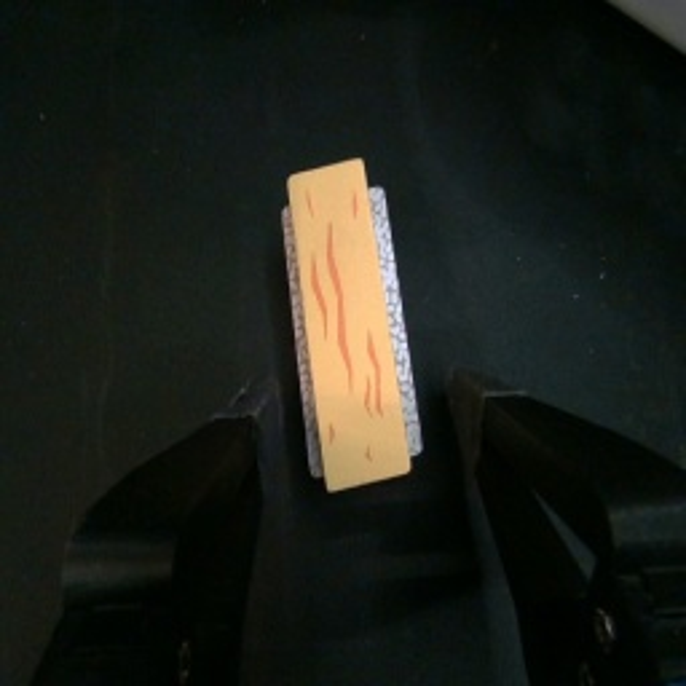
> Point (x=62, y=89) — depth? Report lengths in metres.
0.170
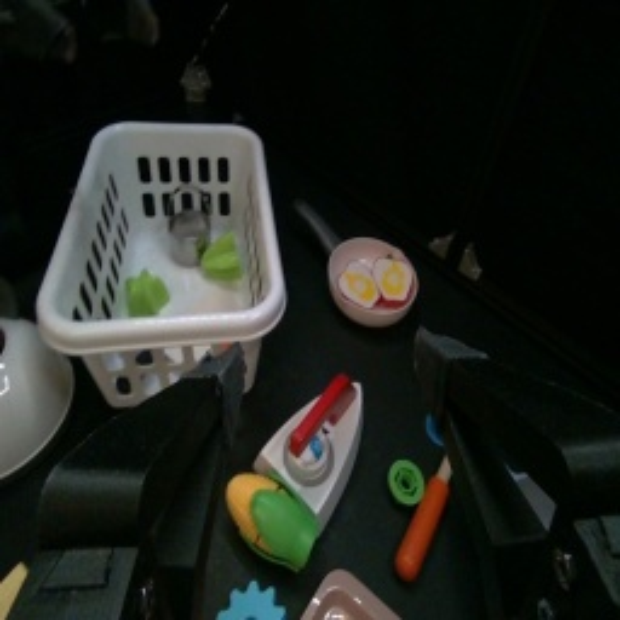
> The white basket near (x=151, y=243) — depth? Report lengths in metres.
0.533
